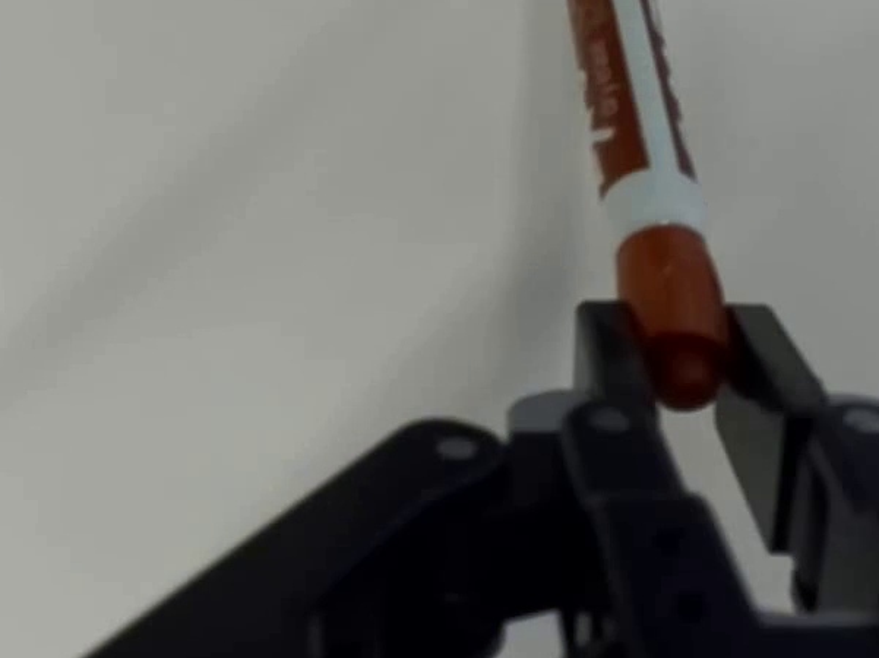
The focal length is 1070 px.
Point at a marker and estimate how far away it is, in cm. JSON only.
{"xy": [647, 168], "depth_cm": 18.8}
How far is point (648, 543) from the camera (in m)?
0.097
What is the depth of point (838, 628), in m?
0.096
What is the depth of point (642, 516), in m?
0.101
